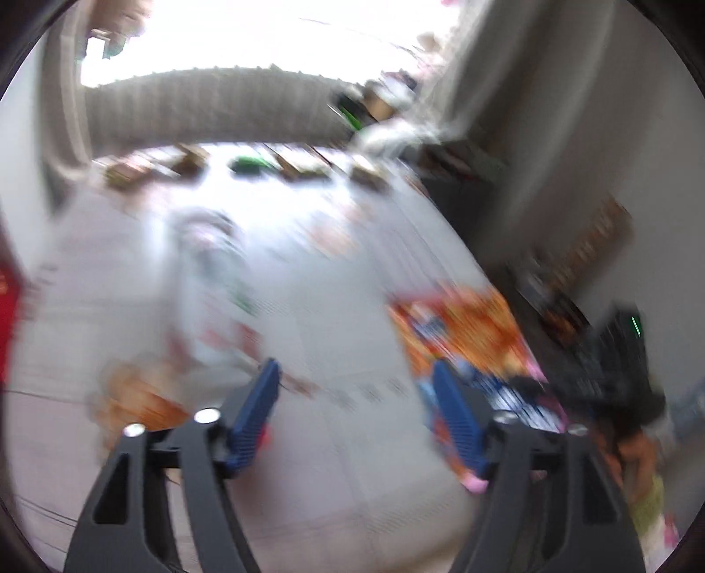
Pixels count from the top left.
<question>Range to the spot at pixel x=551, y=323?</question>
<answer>The camera is 112.9 cm from the spot at pixel x=551, y=323.</answer>
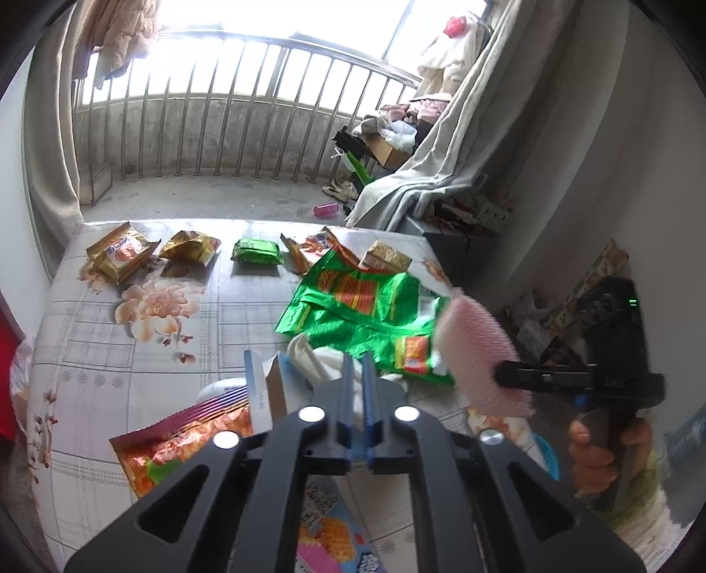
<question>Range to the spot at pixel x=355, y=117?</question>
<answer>The camera is 166.6 cm from the spot at pixel x=355, y=117.</answer>
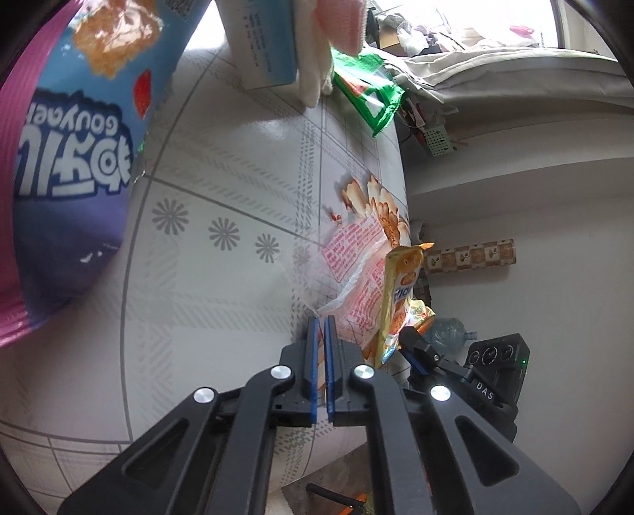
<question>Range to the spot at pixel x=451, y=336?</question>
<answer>The camera is 132.1 cm from the spot at pixel x=451, y=336.</answer>
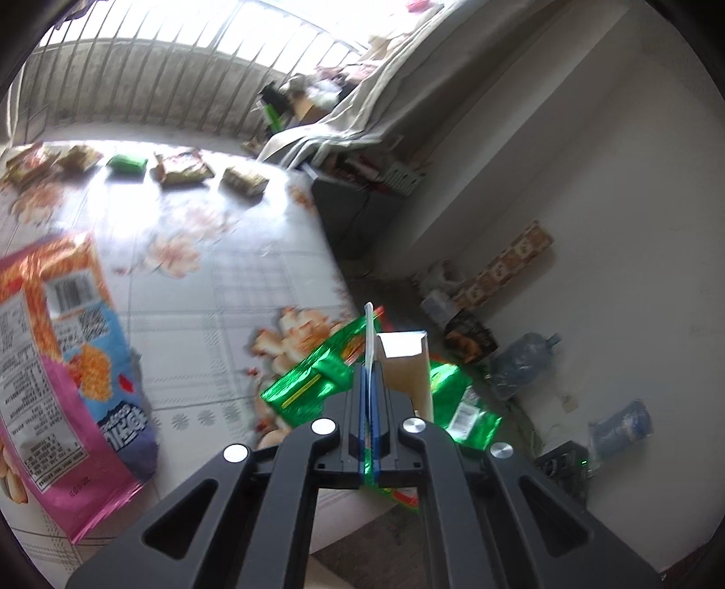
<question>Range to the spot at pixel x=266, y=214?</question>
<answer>The camera is 42.3 cm from the spot at pixel x=266, y=214.</answer>
